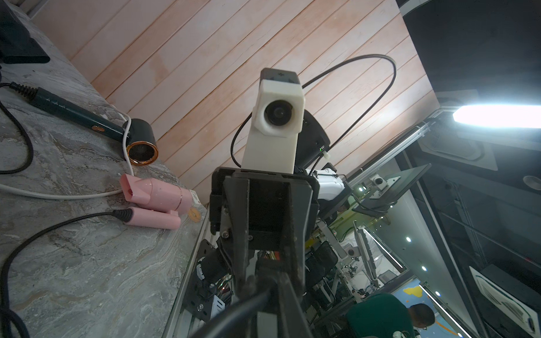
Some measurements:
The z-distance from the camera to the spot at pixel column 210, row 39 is 62cm.
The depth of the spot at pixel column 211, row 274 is 44cm.
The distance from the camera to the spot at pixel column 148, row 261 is 36cm.
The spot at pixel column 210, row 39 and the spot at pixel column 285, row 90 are 62cm apart.
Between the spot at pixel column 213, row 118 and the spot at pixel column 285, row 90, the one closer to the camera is the spot at pixel column 285, row 90.
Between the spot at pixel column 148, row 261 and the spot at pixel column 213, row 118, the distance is 46cm.
